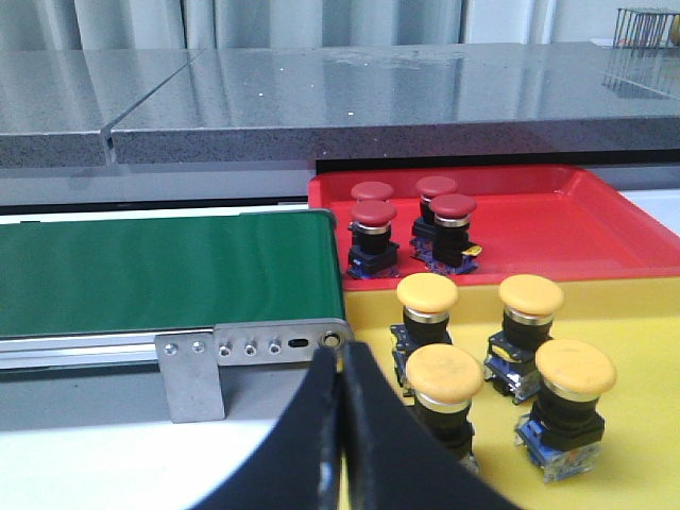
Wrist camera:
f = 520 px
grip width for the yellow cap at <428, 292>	0.036 metres
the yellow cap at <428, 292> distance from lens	0.316 metres
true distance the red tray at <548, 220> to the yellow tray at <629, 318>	0.176 metres
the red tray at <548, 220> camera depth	0.568 metres
